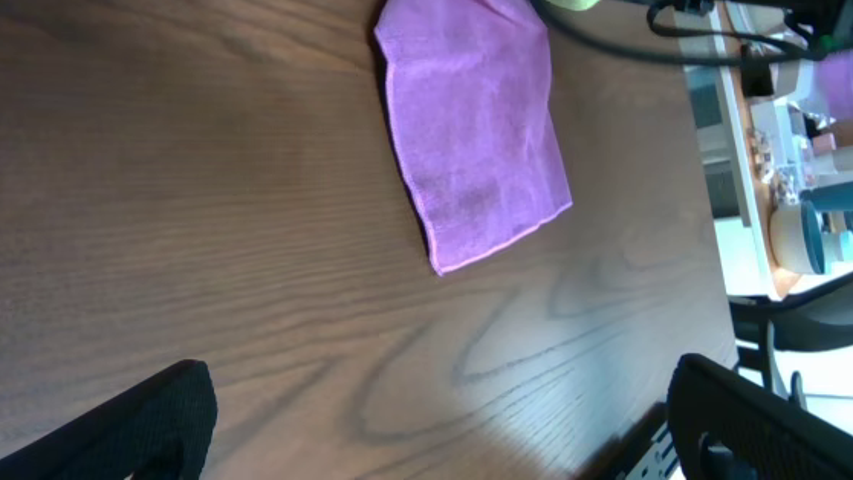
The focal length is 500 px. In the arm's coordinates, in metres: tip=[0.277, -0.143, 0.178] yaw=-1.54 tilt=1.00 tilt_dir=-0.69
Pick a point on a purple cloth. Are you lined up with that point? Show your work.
Purple cloth: at (460, 31)
Spot straight below the gripper: (128, 343)
Gap right in the image ≈ 0.219 m
Gap up in the image ≈ 0.253 m
Image right, in the arm's axes = (cos(yaw), sin(yaw)) = (cos(-1.54), sin(-1.54)) = (0.031, -1.000)
Image up, in the arm's axes = (-sin(yaw), cos(yaw)) = (1.000, 0.031)
Move = gap right * image right + gap up * image up = 0.219 * (0.031, -1.000) + 0.253 * (1.000, 0.031) = (0.260, -0.211) m
Goal = tip + move = (0.277, -0.143) + (0.260, -0.211) = (0.537, -0.354) m
Distance to move = sqrt(0.260^2 + (-0.211)^2) = 0.335 m
Lined up (within 0.02 m)? 0.335 >= 0.02, so no
